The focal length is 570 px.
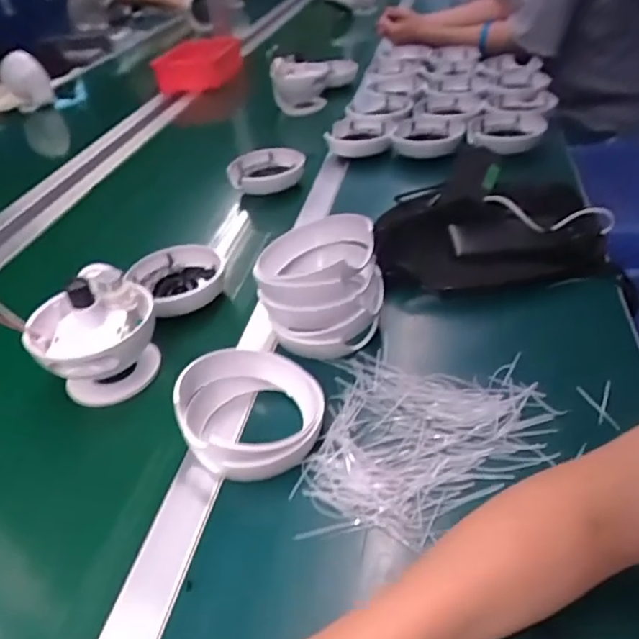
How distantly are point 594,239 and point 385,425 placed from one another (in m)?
0.37

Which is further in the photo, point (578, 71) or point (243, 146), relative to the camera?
point (243, 146)

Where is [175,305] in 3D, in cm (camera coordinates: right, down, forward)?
(-15.8, -1.5, 62.9)

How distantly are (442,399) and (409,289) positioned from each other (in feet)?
0.56

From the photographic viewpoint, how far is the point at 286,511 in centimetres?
43.3

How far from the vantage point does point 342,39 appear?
7.857 ft

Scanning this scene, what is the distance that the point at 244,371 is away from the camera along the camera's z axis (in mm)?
523

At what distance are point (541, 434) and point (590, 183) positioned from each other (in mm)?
1054

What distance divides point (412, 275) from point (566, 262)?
17.5cm

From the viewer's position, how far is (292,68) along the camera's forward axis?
3.840 feet

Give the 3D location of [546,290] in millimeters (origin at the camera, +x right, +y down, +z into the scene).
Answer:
(247, -32, 624)

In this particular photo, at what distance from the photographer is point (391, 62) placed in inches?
49.09

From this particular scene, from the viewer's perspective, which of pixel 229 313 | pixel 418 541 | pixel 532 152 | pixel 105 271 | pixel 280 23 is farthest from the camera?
pixel 280 23

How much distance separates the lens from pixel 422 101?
1051 millimetres

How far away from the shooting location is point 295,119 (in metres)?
1.28

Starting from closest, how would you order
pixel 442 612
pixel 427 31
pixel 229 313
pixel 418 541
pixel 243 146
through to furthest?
pixel 442 612, pixel 418 541, pixel 229 313, pixel 427 31, pixel 243 146

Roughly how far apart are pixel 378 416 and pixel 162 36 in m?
2.17

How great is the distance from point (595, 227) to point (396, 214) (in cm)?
24.1

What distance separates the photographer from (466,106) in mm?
1001

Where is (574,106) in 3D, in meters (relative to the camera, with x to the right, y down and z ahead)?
(0.581, -0.485, 1.307)

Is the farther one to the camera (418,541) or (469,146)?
(469,146)

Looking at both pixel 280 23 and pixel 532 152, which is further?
pixel 280 23

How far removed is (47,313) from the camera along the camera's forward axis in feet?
1.83
